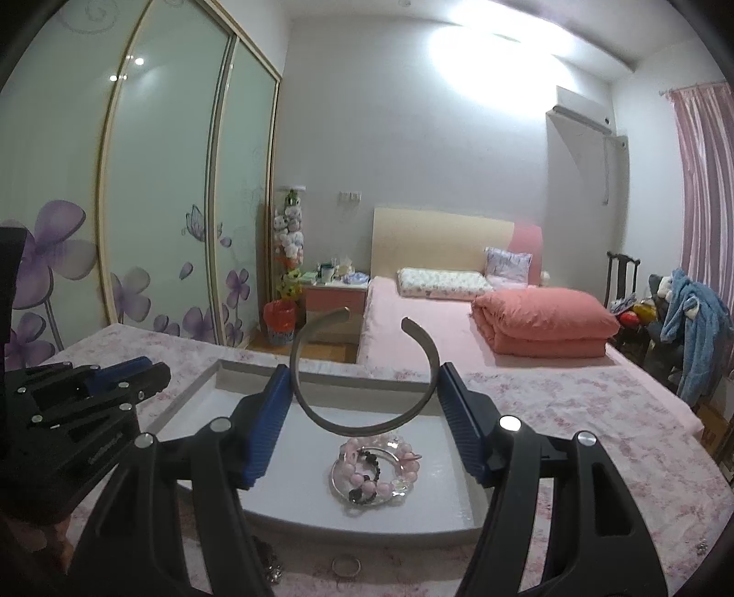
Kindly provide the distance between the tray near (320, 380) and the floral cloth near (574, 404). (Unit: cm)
Taking depth into account, the tray near (320, 380) and the floral cloth near (574, 404) are 38.0cm apart.
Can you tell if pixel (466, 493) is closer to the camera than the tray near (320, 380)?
Yes
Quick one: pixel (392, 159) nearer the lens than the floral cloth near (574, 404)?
No
